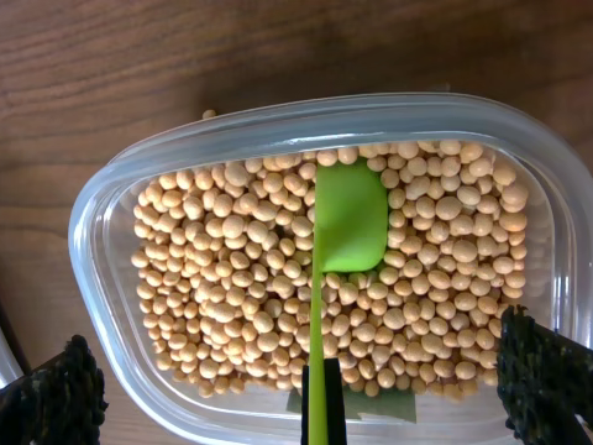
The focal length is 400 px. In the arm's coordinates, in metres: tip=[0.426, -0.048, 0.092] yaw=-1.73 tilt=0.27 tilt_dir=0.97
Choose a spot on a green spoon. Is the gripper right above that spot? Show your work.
Green spoon: pixel (350, 246)
Spot straight below the gripper: (320, 274)
Offset right in the image: about 0.010 m
Offset up in the image: about 0.013 m
Image right, in the arm's axes = (cos(yaw), sin(yaw)) = (cos(-1.73), sin(-1.73)) = (-0.159, -0.987)
Image up, in the arm's axes = (-sin(yaw), cos(yaw)) = (0.987, -0.159)
Move = offset right * image right + offset up * image up = 0.010 * (-0.159, -0.987) + 0.013 * (0.987, -0.159) = (0.011, -0.012) m
Goal = tip + move = (0.426, -0.048) + (0.011, -0.012) = (0.437, -0.060) m
Length of the move = sqrt(0.011^2 + (-0.012)^2) = 0.016 m
Lined up (within 0.02 m)? 0.016 < 0.02, so yes
